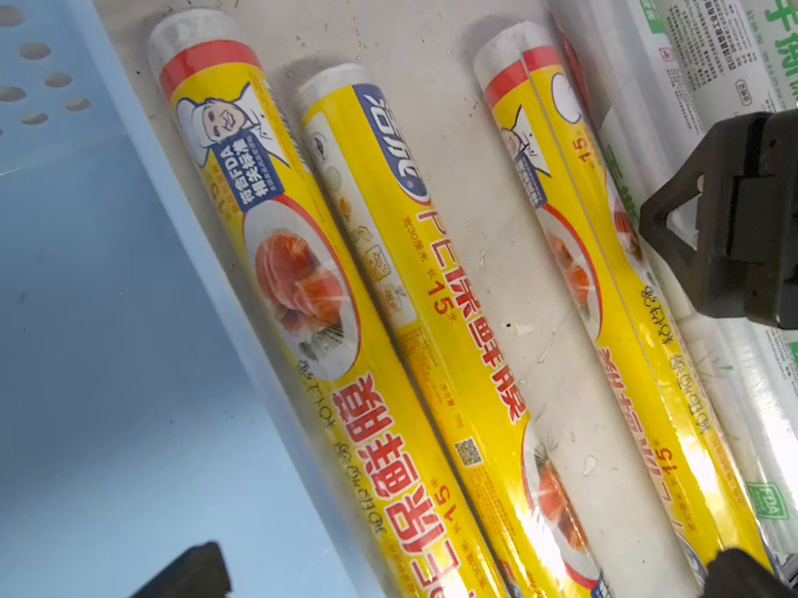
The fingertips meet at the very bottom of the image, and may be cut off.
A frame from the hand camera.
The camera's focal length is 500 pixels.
Operator: Is the blue basket located at 23,419 to your left, gripper-wise? Answer in JSON.
Robot: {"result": true}
Operator: What's the approach-axis offset to the blue basket located at 23,419 from the fingertips? I need it in inches. Answer in JSON.
Robot: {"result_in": 3.4}
